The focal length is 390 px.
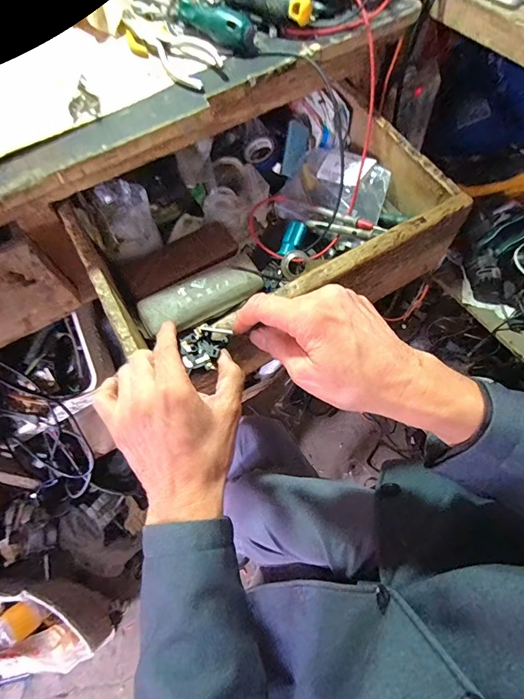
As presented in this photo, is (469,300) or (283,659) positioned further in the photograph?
(469,300)

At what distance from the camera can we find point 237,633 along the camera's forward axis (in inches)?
10.80

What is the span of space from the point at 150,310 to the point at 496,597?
39.8cm

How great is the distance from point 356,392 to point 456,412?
71mm

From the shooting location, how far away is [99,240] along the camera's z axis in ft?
1.562

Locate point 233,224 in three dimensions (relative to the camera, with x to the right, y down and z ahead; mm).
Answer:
(-38, -165, 517)

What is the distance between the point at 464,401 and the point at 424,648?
0.164 metres

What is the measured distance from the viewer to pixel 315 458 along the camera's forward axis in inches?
41.25

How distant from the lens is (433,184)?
0.445 metres

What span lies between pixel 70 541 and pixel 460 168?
3.862 feet

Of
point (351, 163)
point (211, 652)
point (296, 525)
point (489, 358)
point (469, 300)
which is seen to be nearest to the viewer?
point (211, 652)

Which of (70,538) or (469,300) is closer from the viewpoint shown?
(469,300)

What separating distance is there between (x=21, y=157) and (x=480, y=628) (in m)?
0.521

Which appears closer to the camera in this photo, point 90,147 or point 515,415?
point 515,415

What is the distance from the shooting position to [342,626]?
1.155 ft

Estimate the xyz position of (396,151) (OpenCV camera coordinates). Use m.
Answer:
(0.161, -0.236, 0.470)

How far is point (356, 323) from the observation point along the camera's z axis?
0.279 meters

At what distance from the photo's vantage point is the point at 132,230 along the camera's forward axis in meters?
0.484

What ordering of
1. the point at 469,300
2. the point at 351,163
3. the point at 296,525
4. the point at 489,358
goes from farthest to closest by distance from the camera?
the point at 489,358
the point at 469,300
the point at 351,163
the point at 296,525

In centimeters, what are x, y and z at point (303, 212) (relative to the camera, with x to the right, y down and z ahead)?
(5.6, -18.3, 52.4)

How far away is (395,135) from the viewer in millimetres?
465

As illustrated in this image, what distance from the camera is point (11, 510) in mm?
975

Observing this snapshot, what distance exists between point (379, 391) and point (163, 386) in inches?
6.15
